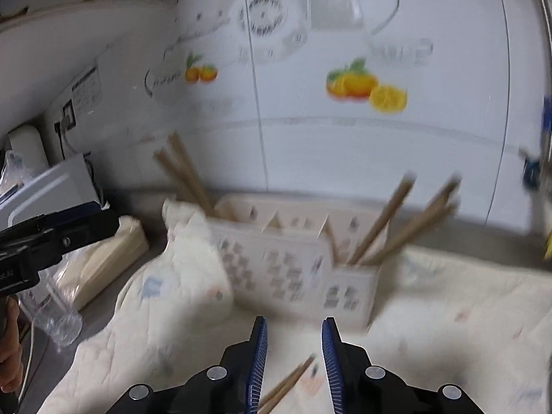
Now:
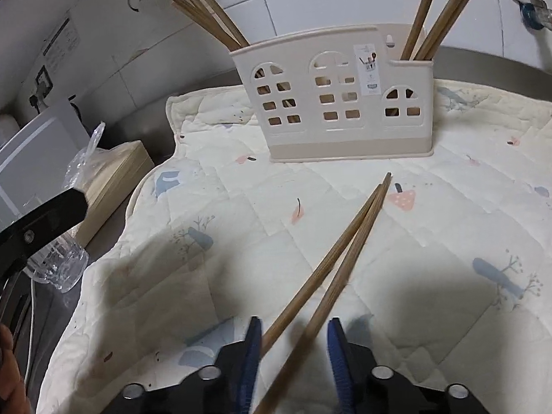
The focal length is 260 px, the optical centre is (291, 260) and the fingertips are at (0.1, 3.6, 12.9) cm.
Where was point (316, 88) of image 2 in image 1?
[268, 272]
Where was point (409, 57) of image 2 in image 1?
[355, 263]
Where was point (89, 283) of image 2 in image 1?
[81, 358]
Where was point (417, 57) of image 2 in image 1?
[366, 262]
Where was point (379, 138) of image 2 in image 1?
[317, 317]
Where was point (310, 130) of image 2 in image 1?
[263, 297]
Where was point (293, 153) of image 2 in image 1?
[250, 304]
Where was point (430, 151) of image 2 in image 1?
[367, 327]
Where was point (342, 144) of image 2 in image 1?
[286, 314]
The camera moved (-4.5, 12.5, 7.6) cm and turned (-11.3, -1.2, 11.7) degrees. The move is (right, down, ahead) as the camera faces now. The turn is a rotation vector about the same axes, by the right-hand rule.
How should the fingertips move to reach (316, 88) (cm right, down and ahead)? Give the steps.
Match in image 1: (268, 272)
Lens distortion: too large to triangulate
Depth by eye ~ 20.6 cm
Right of the camera ~ 2.3 cm
Down from the camera ~ -16.2 cm
Offset = (right, down, depth) - fingertips = (2.3, -16.2, 20.6) - (0.1, 3.6, 12.9) = (2.2, -19.8, 7.7) cm
Would the fingertips close on that exact spot? no
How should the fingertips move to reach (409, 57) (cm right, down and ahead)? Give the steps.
Match in image 1: (355, 263)
Lens distortion: too large to triangulate
Depth by eye ~ 16.0 cm
Right of the camera ~ 10.4 cm
Down from the camera ~ -17.9 cm
Offset = (right, down, depth) - fingertips = (10.4, -17.9, 16.0) - (0.1, 3.6, 12.9) = (10.3, -21.5, 3.1) cm
Would the fingertips close on that exact spot? no
